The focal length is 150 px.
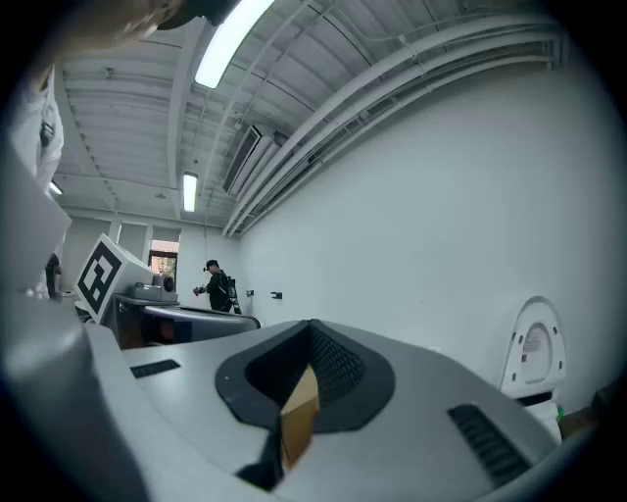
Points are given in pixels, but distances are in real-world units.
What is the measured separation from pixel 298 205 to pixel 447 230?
5.293 feet

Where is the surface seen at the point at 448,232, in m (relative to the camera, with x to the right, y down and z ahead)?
(0.815, -0.097, 0.716)

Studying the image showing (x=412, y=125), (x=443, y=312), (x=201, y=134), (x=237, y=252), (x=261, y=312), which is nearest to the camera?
(x=443, y=312)

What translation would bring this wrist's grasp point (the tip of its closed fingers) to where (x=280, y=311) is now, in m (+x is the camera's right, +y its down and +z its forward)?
(-0.460, 0.828, 1.867)

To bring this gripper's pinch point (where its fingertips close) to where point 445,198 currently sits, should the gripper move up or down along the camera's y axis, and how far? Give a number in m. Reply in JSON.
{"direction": "up", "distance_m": 0.372}

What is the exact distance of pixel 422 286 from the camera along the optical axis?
0.80 metres

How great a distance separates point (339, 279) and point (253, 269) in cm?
211.8

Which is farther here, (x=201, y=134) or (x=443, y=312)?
(x=201, y=134)

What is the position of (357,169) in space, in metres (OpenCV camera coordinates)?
(0.403, -0.742, 1.254)

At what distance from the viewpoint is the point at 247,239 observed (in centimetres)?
327.4

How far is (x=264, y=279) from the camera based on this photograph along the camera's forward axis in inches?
96.16

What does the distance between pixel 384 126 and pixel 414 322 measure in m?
1.60

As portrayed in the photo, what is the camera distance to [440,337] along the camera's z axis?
66.3 cm

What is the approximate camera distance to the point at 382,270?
102.2 cm

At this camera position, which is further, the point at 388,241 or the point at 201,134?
the point at 201,134

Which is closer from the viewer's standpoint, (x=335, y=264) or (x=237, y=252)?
(x=335, y=264)

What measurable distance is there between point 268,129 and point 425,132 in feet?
4.88

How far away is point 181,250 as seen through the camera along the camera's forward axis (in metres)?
2.80

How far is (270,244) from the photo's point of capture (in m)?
2.35

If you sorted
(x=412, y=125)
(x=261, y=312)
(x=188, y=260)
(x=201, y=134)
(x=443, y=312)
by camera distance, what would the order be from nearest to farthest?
(x=443, y=312), (x=412, y=125), (x=201, y=134), (x=261, y=312), (x=188, y=260)

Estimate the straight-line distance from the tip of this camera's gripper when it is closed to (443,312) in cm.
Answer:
103.1

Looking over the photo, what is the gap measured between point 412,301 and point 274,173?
1968 mm

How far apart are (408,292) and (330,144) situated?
1.61 meters

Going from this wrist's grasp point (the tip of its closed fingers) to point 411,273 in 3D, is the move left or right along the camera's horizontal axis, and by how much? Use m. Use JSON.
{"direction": "right", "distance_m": 0.651}

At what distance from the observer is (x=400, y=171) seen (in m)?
0.96

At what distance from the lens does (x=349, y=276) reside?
4.038ft

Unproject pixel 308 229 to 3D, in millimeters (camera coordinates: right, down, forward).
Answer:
(-66, -219, 1695)
